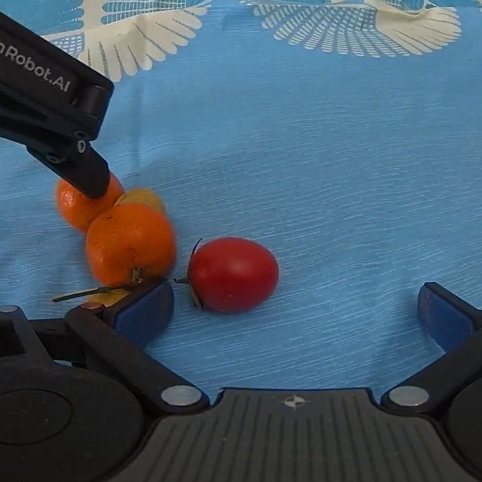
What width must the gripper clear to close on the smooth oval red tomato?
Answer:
1.3 inches, roughly.
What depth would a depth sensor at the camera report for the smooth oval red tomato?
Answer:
That's 5.1 inches.
